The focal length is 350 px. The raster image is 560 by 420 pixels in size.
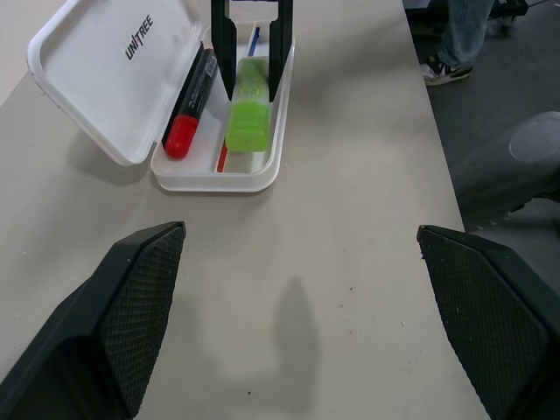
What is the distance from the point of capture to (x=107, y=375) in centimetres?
6.0

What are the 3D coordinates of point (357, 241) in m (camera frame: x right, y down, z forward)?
(0.043, 0.016, 0.189)

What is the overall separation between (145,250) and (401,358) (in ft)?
0.409

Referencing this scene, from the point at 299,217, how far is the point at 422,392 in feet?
0.347

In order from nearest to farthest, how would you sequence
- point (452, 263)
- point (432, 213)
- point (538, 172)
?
point (452, 263) → point (432, 213) → point (538, 172)

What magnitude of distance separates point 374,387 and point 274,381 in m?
0.043

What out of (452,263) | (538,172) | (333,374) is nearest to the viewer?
(452,263)

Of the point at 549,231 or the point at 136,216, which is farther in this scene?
the point at 549,231

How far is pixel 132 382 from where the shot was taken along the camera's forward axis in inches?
2.64

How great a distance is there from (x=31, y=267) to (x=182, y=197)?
0.099m

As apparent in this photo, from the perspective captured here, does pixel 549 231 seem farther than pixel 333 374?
Yes

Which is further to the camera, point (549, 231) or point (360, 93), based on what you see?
point (549, 231)

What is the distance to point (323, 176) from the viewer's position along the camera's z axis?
0.219 meters

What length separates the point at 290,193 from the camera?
0.702ft

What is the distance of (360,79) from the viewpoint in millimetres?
273

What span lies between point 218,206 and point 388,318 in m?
0.118

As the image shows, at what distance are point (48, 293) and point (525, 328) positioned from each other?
0.221 m

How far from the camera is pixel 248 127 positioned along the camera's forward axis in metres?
0.203

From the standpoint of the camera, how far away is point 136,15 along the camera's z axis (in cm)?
22.4

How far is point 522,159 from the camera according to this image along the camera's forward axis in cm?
35.9

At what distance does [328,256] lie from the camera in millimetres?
186

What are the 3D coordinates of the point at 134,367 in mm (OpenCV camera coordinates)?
(-29, 31, 68)

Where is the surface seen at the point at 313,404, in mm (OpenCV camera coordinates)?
(14, 81, 145)
